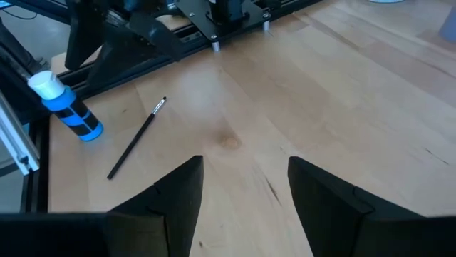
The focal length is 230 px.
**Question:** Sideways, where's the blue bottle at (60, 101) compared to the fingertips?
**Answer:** My estimate is 20.4 cm left.

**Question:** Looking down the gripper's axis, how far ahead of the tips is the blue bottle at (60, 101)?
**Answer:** 16.5 cm or so.

